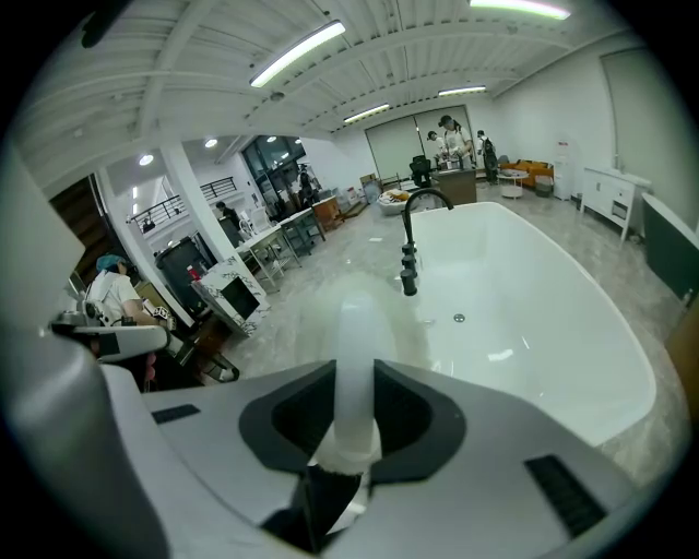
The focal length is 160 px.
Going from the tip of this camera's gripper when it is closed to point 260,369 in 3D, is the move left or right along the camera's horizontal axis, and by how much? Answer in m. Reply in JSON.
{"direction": "left", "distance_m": 0.783}

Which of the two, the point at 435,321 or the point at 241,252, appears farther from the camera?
the point at 241,252

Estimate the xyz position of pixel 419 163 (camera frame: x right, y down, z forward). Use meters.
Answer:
(1.564, -2.792, 3.271)

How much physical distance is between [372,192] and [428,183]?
2.170 meters

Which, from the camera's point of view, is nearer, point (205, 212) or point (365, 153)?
point (205, 212)

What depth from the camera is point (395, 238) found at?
7.681ft

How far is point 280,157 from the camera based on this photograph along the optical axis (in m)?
5.464

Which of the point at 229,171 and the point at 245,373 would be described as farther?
the point at 229,171

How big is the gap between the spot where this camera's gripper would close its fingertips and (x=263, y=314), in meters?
2.058

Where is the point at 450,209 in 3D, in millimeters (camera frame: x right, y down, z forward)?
(369, -275, 549)

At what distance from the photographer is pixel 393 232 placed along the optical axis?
8.470ft

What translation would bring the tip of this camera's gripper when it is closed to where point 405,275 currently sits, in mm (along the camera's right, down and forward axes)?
(173, -70, 409)

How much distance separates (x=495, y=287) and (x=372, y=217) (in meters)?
3.261

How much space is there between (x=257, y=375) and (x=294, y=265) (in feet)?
6.806

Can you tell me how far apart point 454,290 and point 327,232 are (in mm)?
3634

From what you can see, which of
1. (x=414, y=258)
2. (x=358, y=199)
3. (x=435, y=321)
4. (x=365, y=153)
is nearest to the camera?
(x=414, y=258)

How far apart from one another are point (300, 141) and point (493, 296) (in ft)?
23.825

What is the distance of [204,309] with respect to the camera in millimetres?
1718

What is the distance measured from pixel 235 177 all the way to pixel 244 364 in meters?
8.867

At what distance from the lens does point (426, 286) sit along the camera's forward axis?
3.851 feet

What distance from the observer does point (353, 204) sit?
5.429 meters

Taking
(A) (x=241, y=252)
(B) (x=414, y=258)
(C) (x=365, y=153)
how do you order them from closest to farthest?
(B) (x=414, y=258), (A) (x=241, y=252), (C) (x=365, y=153)

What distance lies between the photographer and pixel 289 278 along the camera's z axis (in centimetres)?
248.4

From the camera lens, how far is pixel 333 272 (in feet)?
7.051

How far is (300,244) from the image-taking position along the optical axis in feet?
10.378

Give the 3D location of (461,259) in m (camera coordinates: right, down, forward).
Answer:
(0.881, -0.178, 1.209)

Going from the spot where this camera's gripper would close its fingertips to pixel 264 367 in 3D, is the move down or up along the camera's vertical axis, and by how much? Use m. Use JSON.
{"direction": "down", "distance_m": 0.677}
